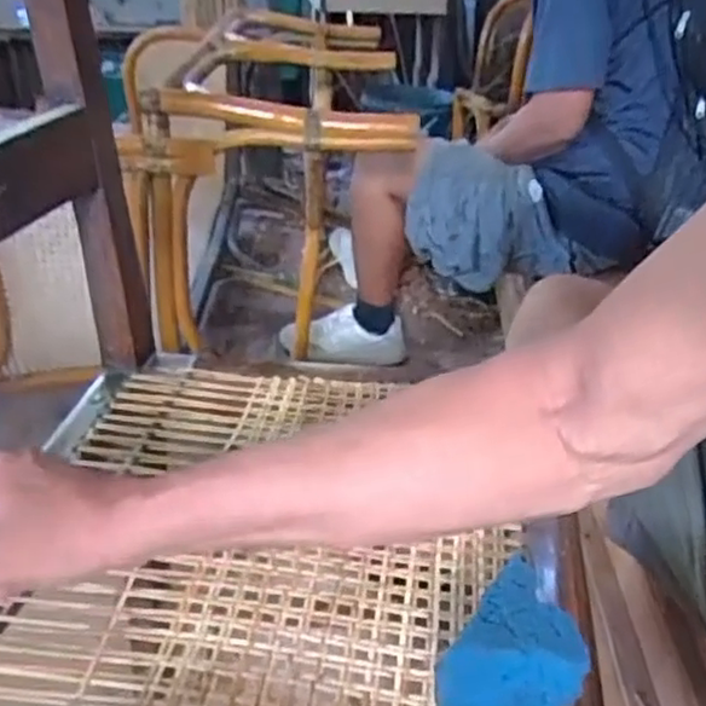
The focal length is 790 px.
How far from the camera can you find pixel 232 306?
1740 mm

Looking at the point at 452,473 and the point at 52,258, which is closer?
the point at 452,473

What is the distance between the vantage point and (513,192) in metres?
1.25

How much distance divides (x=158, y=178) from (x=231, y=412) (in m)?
0.56

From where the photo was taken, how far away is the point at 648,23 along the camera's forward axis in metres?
1.13

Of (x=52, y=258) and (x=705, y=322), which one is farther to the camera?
(x=52, y=258)

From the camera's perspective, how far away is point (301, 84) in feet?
7.58

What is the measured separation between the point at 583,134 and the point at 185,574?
93.2 centimetres

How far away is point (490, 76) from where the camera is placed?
6.996 feet

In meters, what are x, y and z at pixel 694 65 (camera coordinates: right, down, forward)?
(0.500, -0.419, 1.169)

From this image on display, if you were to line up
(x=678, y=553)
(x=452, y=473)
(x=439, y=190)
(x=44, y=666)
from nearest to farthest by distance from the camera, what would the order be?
(x=452, y=473), (x=44, y=666), (x=678, y=553), (x=439, y=190)

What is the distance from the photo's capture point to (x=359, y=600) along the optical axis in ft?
1.56

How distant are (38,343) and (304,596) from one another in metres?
0.92

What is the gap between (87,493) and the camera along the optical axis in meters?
0.41

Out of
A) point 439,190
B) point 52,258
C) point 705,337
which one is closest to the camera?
point 705,337

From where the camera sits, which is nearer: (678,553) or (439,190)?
(678,553)

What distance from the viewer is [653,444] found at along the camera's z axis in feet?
1.15

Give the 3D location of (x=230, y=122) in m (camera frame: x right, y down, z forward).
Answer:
(-0.161, -0.303, 1.079)

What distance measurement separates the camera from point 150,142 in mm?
1064

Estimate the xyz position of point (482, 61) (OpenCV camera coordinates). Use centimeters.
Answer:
(34.3, -76.2, 211.9)

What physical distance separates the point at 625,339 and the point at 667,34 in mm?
978

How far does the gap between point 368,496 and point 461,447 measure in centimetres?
5.2

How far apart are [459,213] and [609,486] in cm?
94.8
